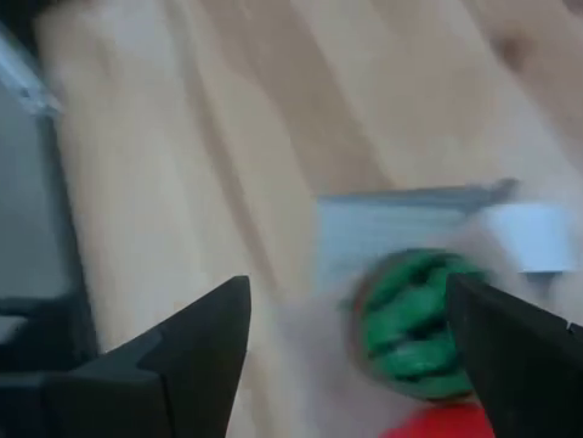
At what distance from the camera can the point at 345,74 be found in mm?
261

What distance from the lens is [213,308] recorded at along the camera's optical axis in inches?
3.28

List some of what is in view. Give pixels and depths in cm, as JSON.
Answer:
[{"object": "green ball", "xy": [414, 323], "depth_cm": 13.7}]

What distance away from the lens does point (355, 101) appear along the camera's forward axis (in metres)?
0.254

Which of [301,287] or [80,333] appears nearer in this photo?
[301,287]

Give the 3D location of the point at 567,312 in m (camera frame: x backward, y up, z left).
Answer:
(-0.185, -0.046, -0.136)

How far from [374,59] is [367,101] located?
3.0cm

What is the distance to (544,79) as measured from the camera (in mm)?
212

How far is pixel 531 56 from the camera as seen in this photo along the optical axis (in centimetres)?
21.7

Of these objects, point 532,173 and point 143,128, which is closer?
point 532,173

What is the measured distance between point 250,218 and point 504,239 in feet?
0.503

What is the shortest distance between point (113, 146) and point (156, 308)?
0.462ft

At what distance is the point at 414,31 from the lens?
0.814ft

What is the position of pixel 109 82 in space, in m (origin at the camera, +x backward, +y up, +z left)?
(-0.348, 0.118, 0.156)

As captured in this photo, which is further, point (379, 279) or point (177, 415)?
point (379, 279)

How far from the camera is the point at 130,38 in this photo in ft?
1.149

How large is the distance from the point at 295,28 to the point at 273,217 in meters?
0.139

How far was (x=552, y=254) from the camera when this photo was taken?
183 mm
